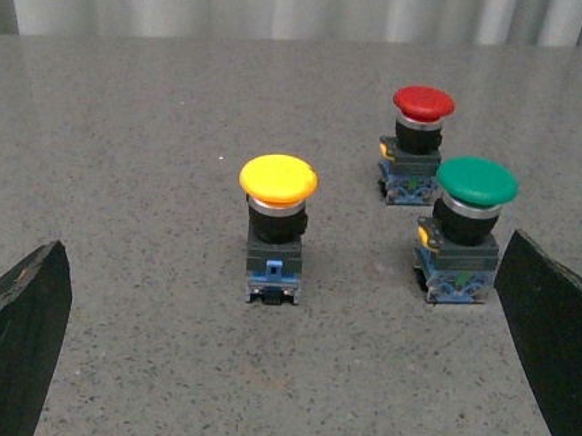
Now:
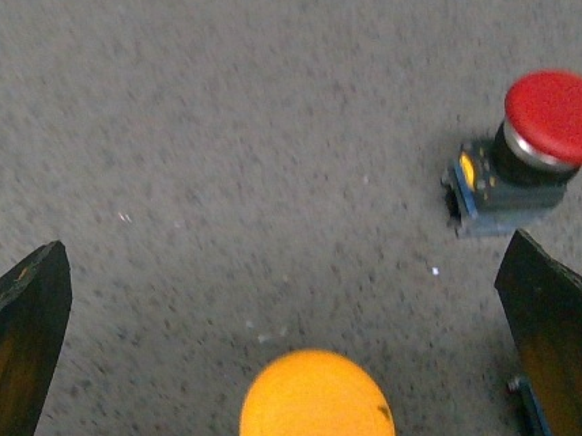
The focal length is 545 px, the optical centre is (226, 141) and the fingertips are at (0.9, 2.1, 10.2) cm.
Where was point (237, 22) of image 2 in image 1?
[254, 111]
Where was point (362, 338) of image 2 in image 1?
[320, 242]
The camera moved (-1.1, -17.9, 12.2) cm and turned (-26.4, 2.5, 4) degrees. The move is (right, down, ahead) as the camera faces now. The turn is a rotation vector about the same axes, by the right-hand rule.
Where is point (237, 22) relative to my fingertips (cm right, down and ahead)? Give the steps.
Match in image 1: (254, 111)
Lens distortion: small
With the camera's turn undone = (254, 111) rotated by (26.4, -2.5, -4) degrees = (220, -169)
Shift in y = -169 - 22 = -191 px
Pixels from centre = -169 - 141 = -310 px
Depth = (focal length × move down - pixels from centre × move ahead) / shift = (545 × (-17.9) - (-310) × 12.2) / (-191) = (-9755.5 - (-3782)) / (-191) = -5973.5 / (-191) = 31.3 cm
Right of the camera = (x - centre x) × depth / focal length = (237 - 226) × 31.3 / 545 = 0.6 cm
Down from the camera = (y - centre y) × depth / focal length = (22 - 141) × 31.3 / 545 = -6.8 cm
From the fingertips = (right, down, depth) - fingertips = (0.6, -6.8, 31.3) - (0.9, 2.1, 10.2) = (-0.3, -8.9, 21.1) cm
Would the fingertips close on that exact spot? no
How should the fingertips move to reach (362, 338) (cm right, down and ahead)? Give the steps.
Match in image 1: (320, 242)
Lens distortion: small
With the camera's turn undone = (320, 242) rotated by (26.4, -2.5, -4) degrees = (295, -20)
Shift in y = -20 - 338 = -358 px
Pixels from centre = -20 - 141 = -161 px
Depth = (focal length × move down - pixels from centre × move ahead) / shift = (545 × (-17.9) - (-161) × 12.2) / (-358) = (-9755.5 - (-1964.2)) / (-358) = -7791.3 / (-358) = 21.8 cm
Right of the camera = (x - centre x) × depth / focal length = (362 - 226) × 21.8 / 545 = 5.4 cm
Down from the camera = (y - centre y) × depth / focal length = (338 - 141) × 21.8 / 545 = 7.9 cm
From the fingertips = (right, down, depth) - fingertips = (5.4, 7.9, 21.8) - (0.9, 2.1, 10.2) = (4.5, 5.8, 11.6) cm
Would the fingertips close on that exact spot? no
